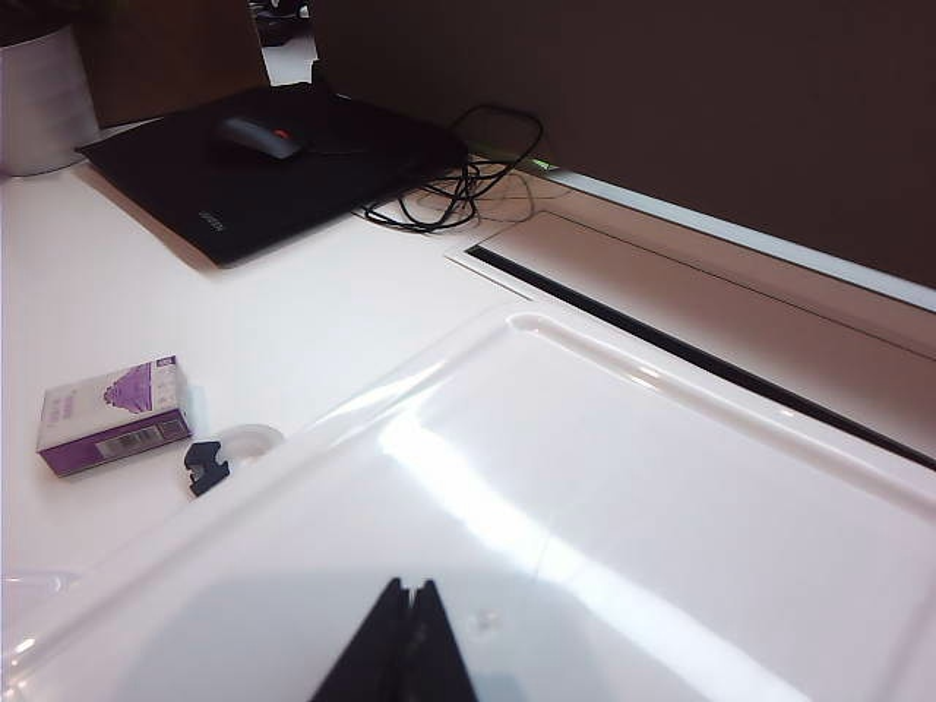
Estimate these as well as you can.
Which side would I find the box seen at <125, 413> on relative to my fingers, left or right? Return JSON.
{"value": "left"}
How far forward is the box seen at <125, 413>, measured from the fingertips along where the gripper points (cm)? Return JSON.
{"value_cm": 23}
